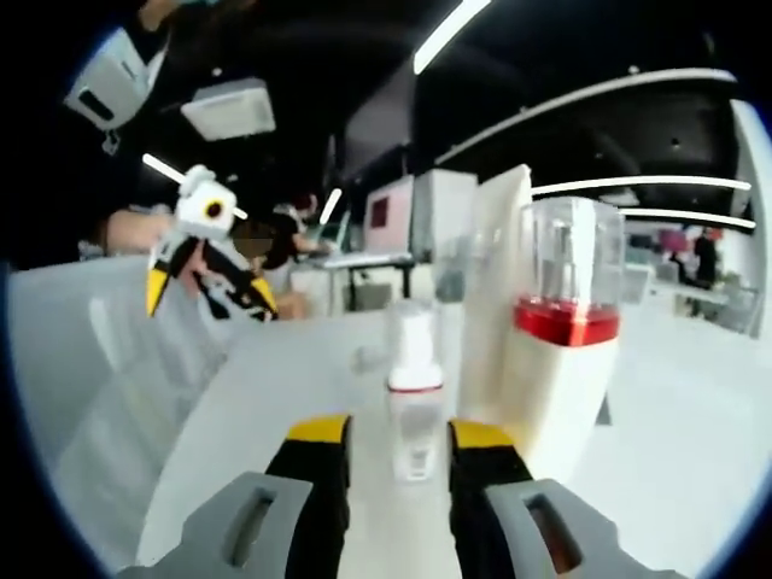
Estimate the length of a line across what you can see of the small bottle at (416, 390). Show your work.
Actual size ≈ 2.7 cm
Endpoints: (387, 392), (441, 389)
Size in the image = √((441 − 387)² + (392 − 389)²) = 54 px
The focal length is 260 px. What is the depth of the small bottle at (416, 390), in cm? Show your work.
Distance = focal length × actual size ÷ size in the image = 260 × 2.7 ÷ 54 = 13.0 cm
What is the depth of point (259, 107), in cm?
170.8
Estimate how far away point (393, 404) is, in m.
0.123
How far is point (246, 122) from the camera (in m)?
1.863
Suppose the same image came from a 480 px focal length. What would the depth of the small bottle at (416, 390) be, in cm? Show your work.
Distance = focal length × actual size ÷ size in the image = 480 × 2.7 ÷ 54 = 24.0 cm
